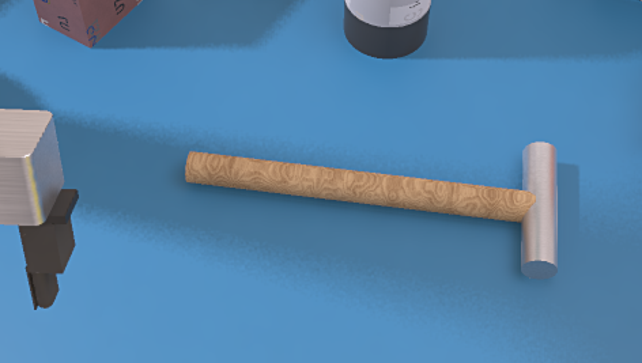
Query: Tell me: the spot at pixel [45, 312] or the spot at pixel [419, 42], which is nearer the camera?
Result: spot at pixel [45, 312]
Query: Tell me: the spot at pixel [542, 222] or the spot at pixel [463, 40], which is nearer the camera?
Result: spot at pixel [542, 222]
Query: Tell me: the spot at pixel [165, 65] or the spot at pixel [399, 290], which is nearer the camera?
Result: spot at pixel [399, 290]
Query: Give the 3D distance separating the spot at pixel [45, 312] and the spot at pixel [165, 65]. Give it in m. No need to be exact.
Result: 0.25
Query: Give the depth of the spot at pixel [533, 188] relative to the camera. Give it in m. No need to be exact.
Result: 0.78
Query: Now find how far the spot at pixel [463, 40] is from the spot at pixel [542, 222]. Give it in m. No need to be exact.
Result: 0.22
